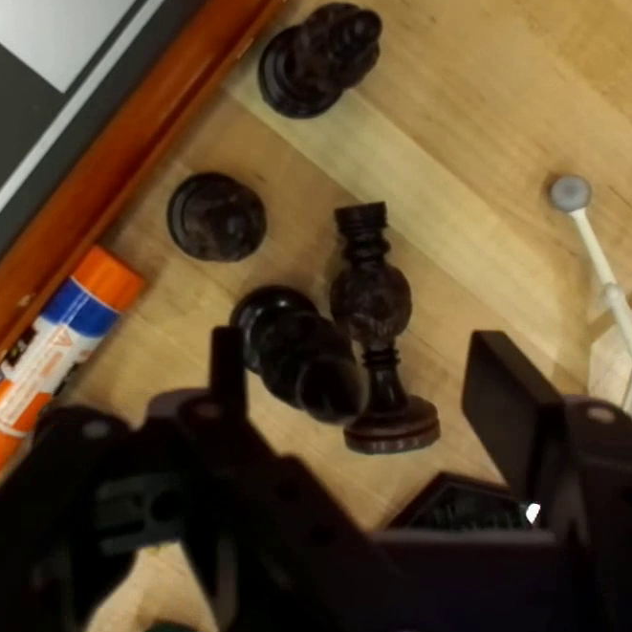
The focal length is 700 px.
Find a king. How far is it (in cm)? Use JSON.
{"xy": [296, 348], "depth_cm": 17.7}
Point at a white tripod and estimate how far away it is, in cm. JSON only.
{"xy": [627, 323], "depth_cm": 22.7}
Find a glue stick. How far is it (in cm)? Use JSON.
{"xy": [34, 362], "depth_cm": 20.7}
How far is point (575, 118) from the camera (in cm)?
23.7
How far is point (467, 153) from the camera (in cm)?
23.4
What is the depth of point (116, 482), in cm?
11.0
